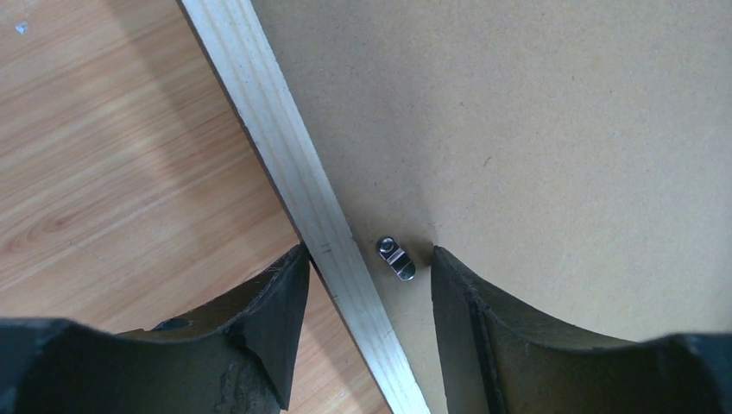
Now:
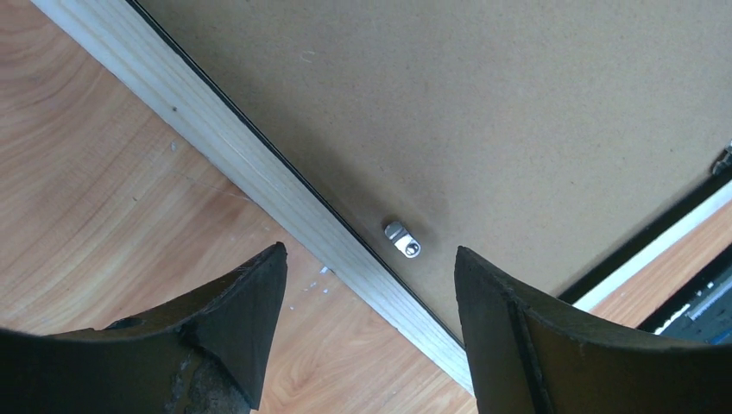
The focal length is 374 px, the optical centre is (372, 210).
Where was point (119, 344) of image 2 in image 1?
on the gripper
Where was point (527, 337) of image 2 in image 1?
on the gripper
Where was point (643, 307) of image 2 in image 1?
out of view
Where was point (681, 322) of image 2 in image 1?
out of view
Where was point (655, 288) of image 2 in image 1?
out of view
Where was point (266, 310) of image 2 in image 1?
on the gripper
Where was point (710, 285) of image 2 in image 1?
out of view
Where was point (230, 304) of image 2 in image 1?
on the gripper
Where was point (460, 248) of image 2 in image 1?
on the gripper
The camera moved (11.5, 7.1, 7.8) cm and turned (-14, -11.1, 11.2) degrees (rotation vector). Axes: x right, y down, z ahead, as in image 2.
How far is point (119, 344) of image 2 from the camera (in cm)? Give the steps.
Same point in image 1: it moves with the camera, so can't triangulate
Estimated depth ~ 5.2 cm
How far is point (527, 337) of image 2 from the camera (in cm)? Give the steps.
Same point in image 1: it moves with the camera, so can't triangulate
Estimated depth ~ 8.1 cm
